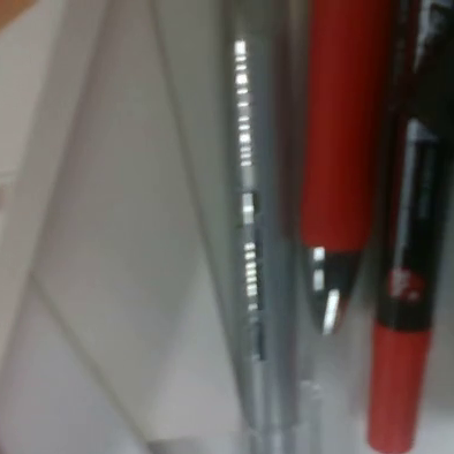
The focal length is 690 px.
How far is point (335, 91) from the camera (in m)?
0.105
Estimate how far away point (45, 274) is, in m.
0.120
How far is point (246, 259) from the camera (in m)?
0.119
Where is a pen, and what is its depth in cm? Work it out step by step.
Location: (350, 31)
Opposite edges: (305, 164), (377, 168)
Apparent size = sqrt((377 - 305)**2 + (168 - 164)**2) = 72 px
Real size ~ 1.1 cm
Distance from the camera = focal length * real size / apparent size = 690 * 1.1 / 72 = 10.5 cm
